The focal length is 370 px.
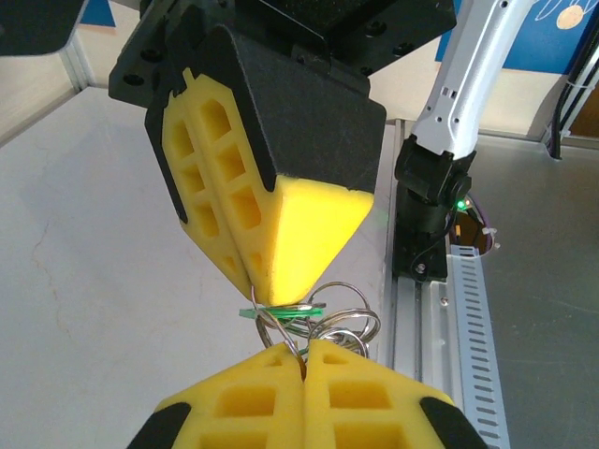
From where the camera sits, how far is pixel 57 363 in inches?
15.36

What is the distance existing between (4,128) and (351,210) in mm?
873

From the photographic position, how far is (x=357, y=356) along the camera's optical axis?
3.16 inches

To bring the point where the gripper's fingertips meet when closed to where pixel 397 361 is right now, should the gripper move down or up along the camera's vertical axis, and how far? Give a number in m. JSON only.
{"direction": "down", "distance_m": 0.114}

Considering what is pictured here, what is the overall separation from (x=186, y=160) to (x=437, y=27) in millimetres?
83

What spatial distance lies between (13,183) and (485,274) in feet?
2.42

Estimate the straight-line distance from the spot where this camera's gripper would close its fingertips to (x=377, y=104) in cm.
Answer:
7.7

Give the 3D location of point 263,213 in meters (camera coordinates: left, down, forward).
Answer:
(0.009, -0.002, 0.089)

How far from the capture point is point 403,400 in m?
0.06

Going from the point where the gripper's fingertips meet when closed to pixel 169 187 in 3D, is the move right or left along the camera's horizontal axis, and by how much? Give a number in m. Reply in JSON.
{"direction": "left", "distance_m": 0.043}

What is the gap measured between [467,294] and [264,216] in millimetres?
439

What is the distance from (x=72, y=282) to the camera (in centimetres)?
46.3

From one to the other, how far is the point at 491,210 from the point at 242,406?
1.930ft

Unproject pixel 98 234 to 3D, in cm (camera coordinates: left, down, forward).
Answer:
(28.9, 1.5, 52.4)

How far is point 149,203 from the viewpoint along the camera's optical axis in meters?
0.57

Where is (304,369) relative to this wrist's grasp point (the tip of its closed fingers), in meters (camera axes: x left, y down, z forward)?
(0.001, -0.005, -0.018)

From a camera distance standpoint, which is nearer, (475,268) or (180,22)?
(180,22)

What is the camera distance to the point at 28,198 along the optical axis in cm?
57.5

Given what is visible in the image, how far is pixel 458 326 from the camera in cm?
42.7

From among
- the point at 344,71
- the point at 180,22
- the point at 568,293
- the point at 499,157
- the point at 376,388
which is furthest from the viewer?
the point at 499,157

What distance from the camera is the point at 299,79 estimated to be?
3.61 inches

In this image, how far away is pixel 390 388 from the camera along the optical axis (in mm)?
68

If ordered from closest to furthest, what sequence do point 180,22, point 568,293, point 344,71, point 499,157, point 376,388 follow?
point 376,388
point 180,22
point 344,71
point 568,293
point 499,157

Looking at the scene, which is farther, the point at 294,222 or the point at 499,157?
the point at 499,157

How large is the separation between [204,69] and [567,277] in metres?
0.55

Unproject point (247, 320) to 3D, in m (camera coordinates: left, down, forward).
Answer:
(0.061, 0.113, 0.430)
